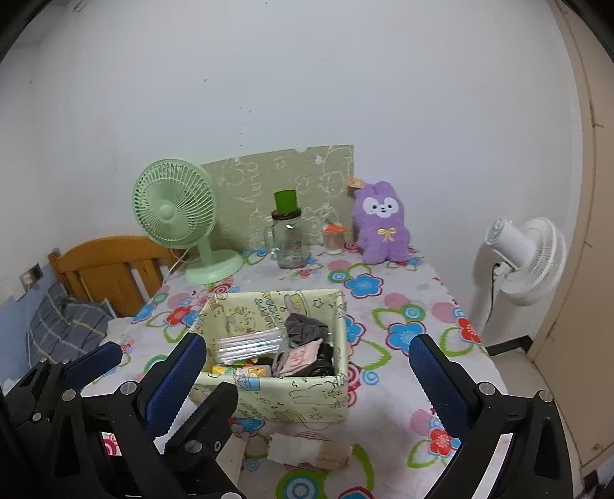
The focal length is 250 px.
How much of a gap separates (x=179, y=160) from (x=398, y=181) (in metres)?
0.561

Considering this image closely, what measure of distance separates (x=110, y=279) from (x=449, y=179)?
1.314 m

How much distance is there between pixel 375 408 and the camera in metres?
0.249

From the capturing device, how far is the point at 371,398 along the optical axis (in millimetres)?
265

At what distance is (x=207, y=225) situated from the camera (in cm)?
51.9

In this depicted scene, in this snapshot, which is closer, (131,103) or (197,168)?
(197,168)

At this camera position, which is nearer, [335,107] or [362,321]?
[362,321]

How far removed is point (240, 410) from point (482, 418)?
271mm

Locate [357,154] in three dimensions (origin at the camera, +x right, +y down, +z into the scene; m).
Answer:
(0.136, -0.259, 0.625)

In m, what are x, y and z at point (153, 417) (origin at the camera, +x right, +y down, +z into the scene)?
(-0.049, 0.052, 0.053)

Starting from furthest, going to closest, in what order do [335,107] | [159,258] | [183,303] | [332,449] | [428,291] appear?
[159,258], [335,107], [183,303], [428,291], [332,449]

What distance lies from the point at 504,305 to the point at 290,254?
97.8 centimetres

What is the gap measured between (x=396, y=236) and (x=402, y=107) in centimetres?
36.3

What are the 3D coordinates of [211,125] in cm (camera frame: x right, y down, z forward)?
(-26.8, -35.6, 59.8)

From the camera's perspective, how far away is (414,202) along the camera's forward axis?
26.27 inches

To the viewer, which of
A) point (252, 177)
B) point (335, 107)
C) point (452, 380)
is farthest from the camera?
point (252, 177)

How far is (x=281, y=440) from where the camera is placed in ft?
0.684

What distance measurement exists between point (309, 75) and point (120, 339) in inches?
30.96

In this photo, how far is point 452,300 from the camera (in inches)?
16.45

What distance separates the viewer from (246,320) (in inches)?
14.08

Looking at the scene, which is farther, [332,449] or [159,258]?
[159,258]

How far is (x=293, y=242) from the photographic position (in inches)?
23.04

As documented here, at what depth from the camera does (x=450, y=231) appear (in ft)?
2.278
